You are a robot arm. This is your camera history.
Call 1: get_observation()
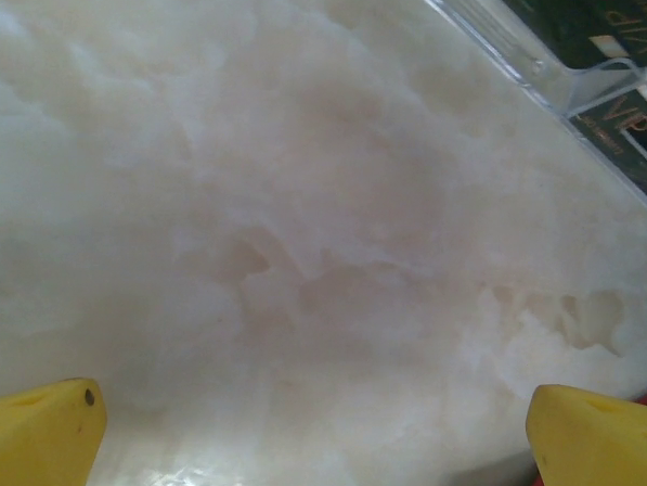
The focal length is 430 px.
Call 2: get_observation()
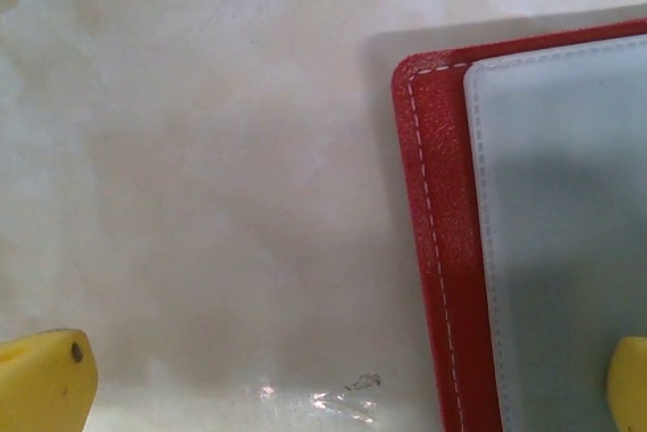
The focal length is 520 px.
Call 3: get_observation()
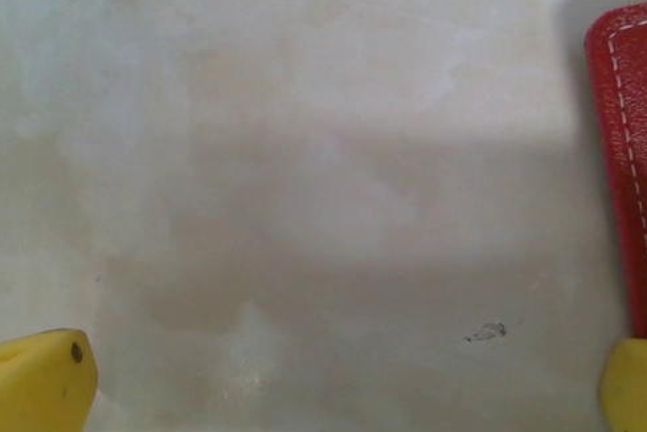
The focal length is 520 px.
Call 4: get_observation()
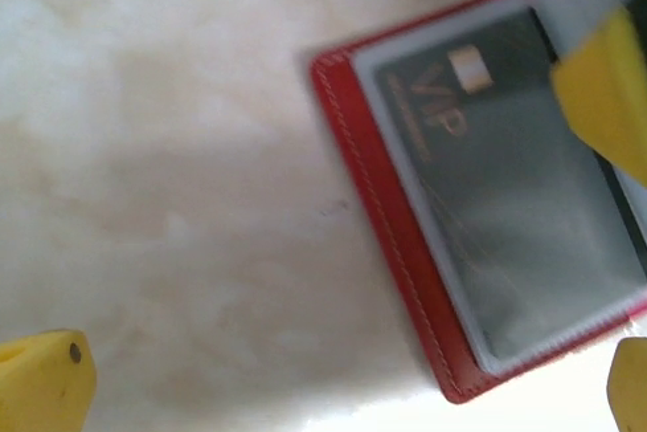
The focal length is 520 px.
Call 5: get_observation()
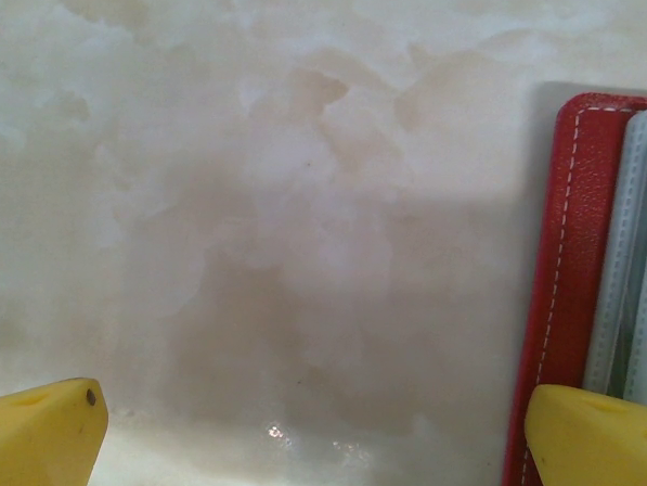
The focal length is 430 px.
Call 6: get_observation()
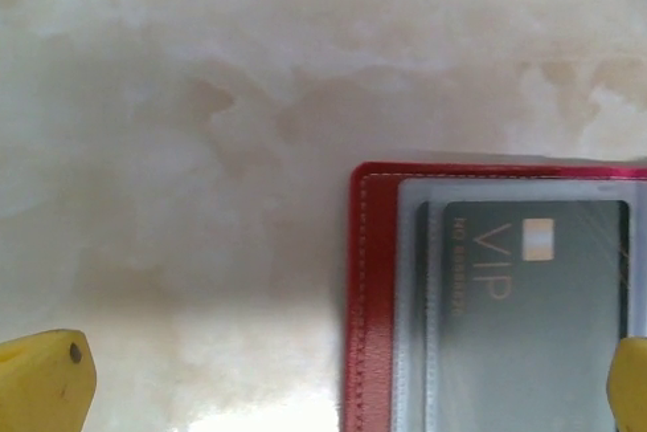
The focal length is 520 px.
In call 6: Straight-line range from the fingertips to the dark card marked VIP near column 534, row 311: 7.4 cm.
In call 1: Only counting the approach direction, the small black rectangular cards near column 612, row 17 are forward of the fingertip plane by 7.6 cm.
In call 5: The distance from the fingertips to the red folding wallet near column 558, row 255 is 6.3 cm.
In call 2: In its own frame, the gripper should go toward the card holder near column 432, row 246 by 1.6 cm right and 1.5 cm up.
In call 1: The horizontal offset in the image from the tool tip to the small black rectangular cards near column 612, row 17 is 8.9 cm right.
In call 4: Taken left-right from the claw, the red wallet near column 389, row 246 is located 1.1 cm right.
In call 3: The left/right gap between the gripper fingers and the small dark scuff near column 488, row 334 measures 2.5 cm right.
